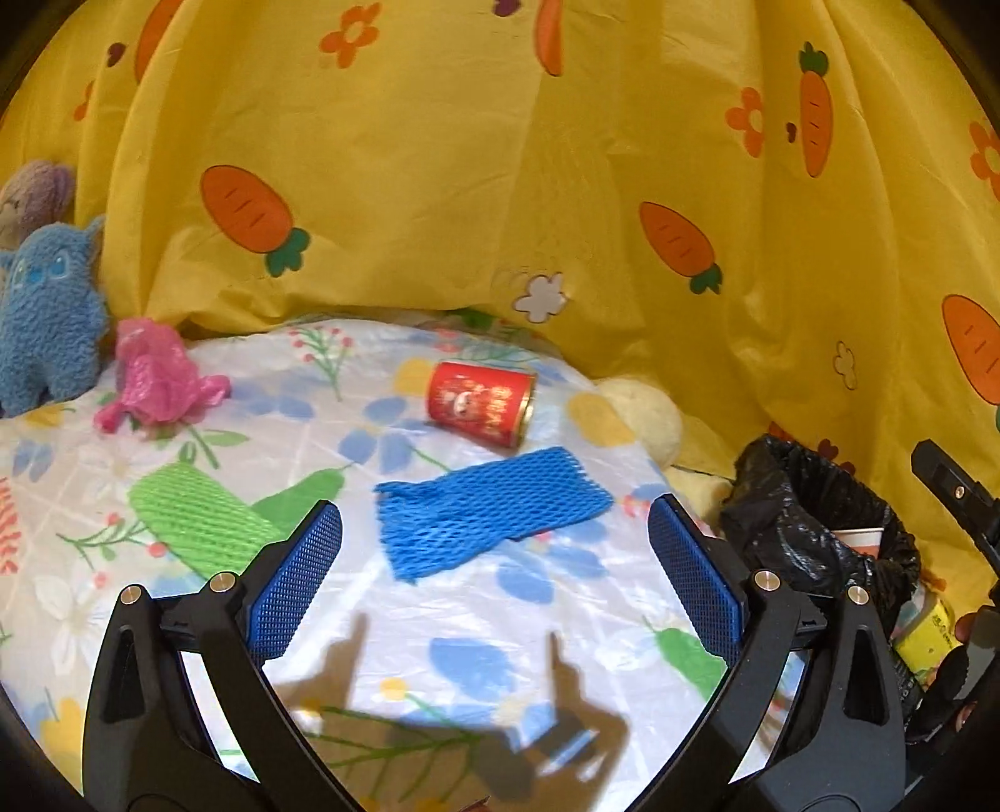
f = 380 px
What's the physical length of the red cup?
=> around 8.7 centimetres
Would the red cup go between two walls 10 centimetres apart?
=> yes
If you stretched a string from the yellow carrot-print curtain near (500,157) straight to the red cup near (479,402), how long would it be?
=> around 22.3 centimetres
